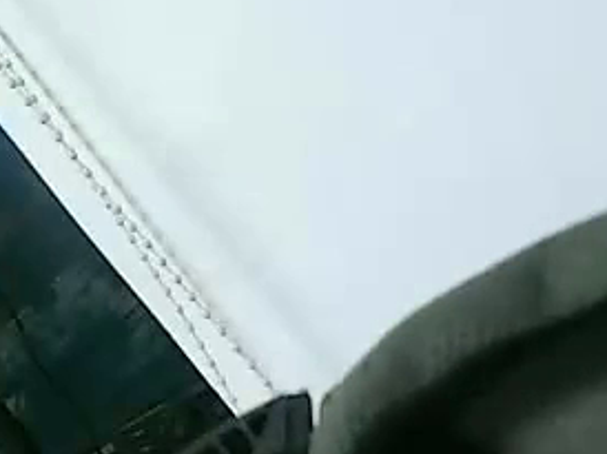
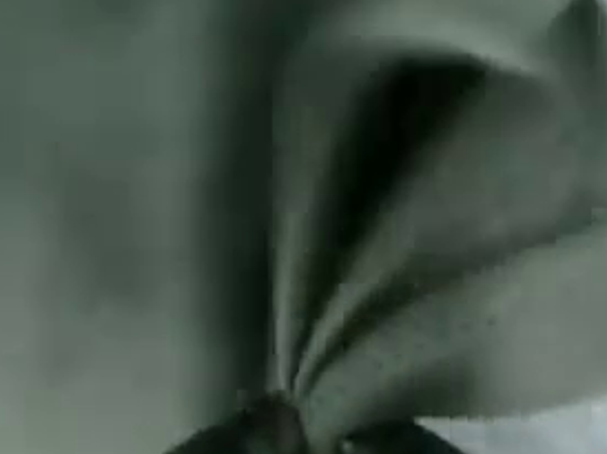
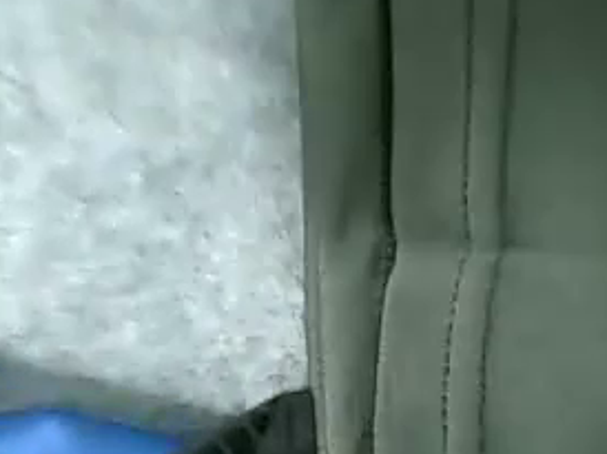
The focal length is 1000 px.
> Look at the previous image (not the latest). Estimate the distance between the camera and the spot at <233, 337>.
Roughly 148 millimeters
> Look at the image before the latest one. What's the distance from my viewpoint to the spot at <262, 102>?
Roughly 136 millimeters
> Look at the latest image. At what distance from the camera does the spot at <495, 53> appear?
Roughly 145 millimeters
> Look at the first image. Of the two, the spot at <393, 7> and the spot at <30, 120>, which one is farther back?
The spot at <30, 120>
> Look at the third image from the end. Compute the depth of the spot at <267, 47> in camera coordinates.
Roughly 529 millimeters
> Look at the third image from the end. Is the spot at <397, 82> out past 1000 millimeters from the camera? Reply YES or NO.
NO
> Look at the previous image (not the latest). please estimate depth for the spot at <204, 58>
Roughly 135 millimeters
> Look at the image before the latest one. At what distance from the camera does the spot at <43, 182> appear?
Roughly 144 millimeters
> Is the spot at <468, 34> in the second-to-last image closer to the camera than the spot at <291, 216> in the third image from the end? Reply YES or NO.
YES
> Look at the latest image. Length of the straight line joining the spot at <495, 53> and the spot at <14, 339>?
Roughly 93 millimeters
